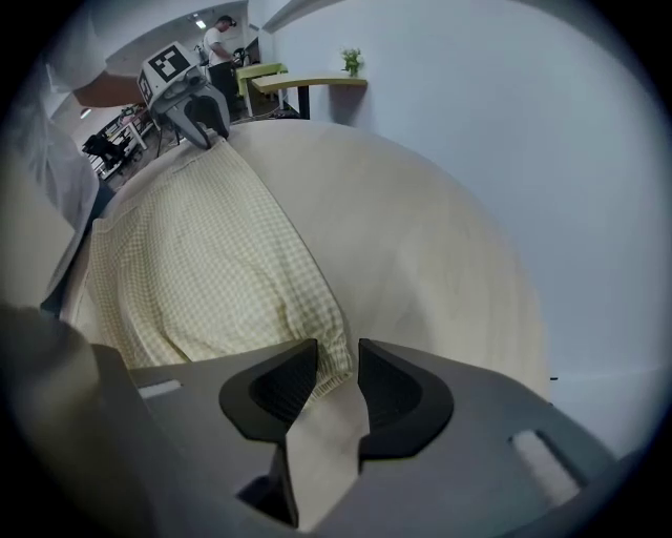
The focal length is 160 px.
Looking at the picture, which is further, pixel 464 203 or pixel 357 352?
pixel 464 203

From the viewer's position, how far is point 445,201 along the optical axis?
18.9 centimetres

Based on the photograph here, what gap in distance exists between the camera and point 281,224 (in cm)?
14.5

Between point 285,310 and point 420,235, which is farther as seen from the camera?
point 420,235

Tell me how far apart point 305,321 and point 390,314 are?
0.222 feet

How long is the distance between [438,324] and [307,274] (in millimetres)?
123

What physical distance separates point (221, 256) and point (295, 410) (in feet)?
0.45

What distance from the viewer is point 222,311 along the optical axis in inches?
4.33

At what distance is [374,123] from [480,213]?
963mm

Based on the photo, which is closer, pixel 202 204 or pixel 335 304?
pixel 335 304

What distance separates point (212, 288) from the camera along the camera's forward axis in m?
0.12

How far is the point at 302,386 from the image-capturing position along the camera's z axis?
0.08 m

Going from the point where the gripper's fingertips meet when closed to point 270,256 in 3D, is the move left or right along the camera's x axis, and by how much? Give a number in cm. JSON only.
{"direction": "left", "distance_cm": 5.1}

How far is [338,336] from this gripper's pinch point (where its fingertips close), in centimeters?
0.8

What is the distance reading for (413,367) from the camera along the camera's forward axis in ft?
0.20

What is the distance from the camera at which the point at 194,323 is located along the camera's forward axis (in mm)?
104

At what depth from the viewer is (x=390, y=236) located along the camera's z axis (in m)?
0.15

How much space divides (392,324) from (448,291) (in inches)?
2.75

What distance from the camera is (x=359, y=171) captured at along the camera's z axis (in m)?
0.19

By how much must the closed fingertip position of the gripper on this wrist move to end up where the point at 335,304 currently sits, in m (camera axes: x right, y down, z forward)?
(0.005, -0.022, 0.014)

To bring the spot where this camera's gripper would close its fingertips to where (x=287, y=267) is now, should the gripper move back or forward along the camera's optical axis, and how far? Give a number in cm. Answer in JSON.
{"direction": "forward", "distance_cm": 2.2}

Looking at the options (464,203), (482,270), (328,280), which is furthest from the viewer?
(464,203)

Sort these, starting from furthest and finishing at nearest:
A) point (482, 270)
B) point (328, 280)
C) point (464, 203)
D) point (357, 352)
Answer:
point (464, 203) → point (482, 270) → point (328, 280) → point (357, 352)

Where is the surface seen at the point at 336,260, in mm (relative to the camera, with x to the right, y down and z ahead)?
(-1, -4, 138)

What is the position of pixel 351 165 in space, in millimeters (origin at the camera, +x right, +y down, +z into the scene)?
(18, -133, 194)

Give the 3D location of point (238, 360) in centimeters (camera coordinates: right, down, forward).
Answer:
(-4.6, 4.5, 6.1)

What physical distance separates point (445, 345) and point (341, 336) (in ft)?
0.31
